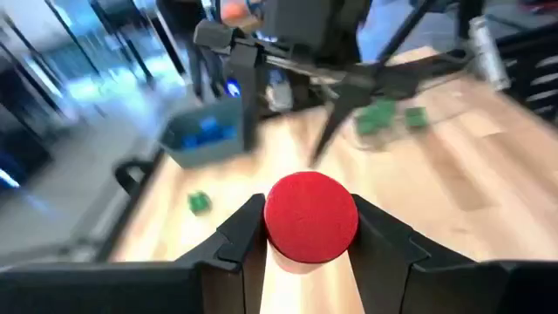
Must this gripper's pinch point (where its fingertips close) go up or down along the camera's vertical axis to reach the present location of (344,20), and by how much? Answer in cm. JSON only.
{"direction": "up", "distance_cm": 10.8}

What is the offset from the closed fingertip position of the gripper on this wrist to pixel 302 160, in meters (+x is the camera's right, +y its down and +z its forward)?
(0.030, -0.018, 0.426)

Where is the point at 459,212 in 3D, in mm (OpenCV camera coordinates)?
(229, 68, 359)

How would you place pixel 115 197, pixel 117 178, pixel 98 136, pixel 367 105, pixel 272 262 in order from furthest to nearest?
pixel 98 136 > pixel 115 197 > pixel 117 178 > pixel 272 262 > pixel 367 105

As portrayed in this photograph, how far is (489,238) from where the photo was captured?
32.4cm

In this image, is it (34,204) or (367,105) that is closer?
(367,105)

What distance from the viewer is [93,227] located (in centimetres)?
206.4

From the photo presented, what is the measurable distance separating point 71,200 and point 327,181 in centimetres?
305.1

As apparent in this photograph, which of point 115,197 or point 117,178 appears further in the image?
point 115,197

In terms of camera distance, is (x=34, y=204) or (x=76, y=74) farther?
(x=76, y=74)

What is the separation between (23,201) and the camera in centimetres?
270.8

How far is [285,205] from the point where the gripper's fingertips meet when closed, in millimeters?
26

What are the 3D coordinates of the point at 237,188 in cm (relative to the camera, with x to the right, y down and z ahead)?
(-8.2, 5.4, 52.6)

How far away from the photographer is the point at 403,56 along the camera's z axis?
0.740m

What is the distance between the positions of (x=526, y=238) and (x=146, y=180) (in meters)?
0.648

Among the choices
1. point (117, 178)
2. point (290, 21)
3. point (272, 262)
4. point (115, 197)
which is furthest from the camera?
point (115, 197)

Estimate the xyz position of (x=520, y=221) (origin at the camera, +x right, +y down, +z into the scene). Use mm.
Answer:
(280, 73, 327)

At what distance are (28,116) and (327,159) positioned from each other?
14.193ft

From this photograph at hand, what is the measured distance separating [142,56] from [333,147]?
4.053 metres

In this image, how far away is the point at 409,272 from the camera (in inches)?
2.39

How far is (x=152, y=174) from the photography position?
638mm

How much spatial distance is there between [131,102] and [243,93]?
14.821 ft

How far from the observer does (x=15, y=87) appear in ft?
10.941

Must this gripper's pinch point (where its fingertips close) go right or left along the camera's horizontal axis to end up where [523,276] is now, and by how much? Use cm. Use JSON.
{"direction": "right", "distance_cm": 2.1}

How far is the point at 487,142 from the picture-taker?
1.434 ft

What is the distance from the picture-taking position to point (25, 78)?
11.310ft

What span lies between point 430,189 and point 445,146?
0.100m
